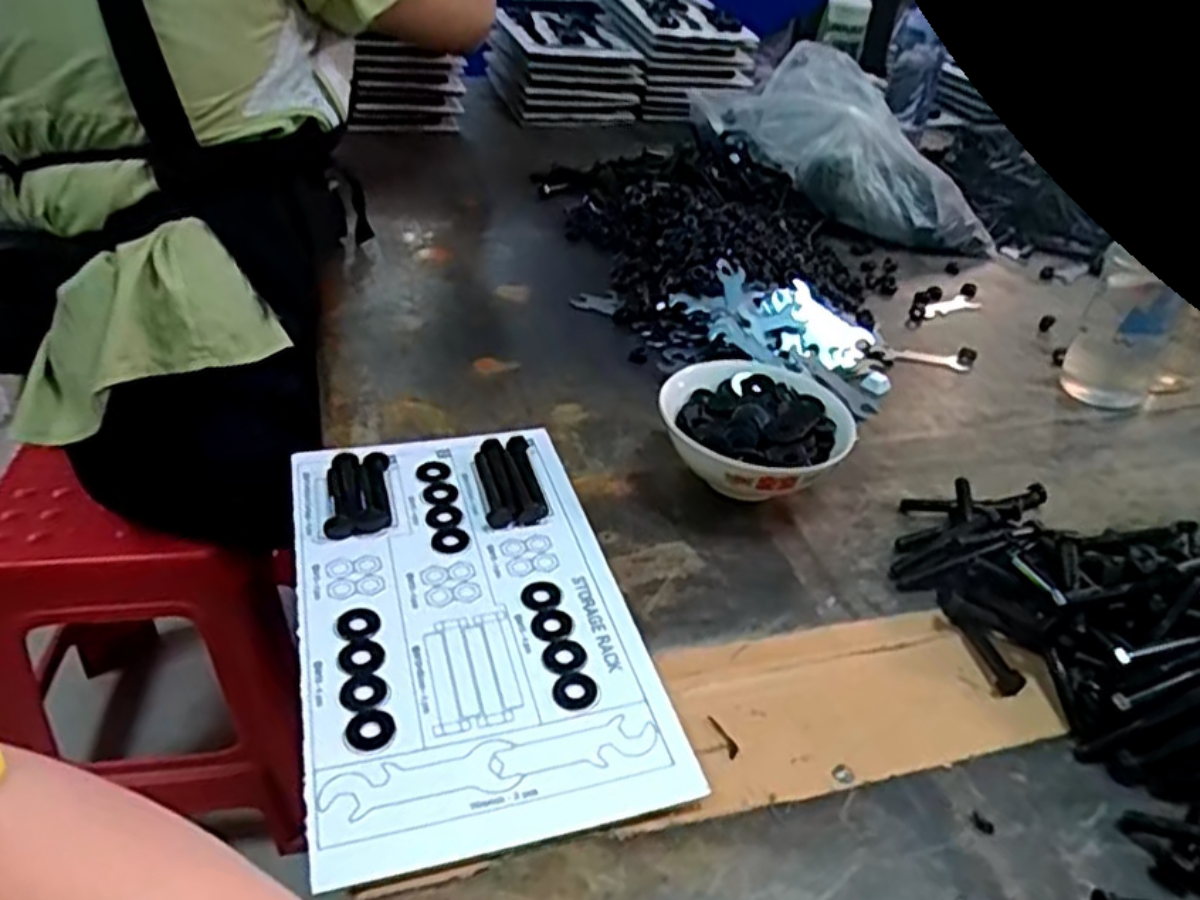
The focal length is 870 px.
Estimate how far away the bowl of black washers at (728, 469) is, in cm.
64.6
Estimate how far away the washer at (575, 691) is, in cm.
47.1
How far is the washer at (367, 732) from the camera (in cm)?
44.2
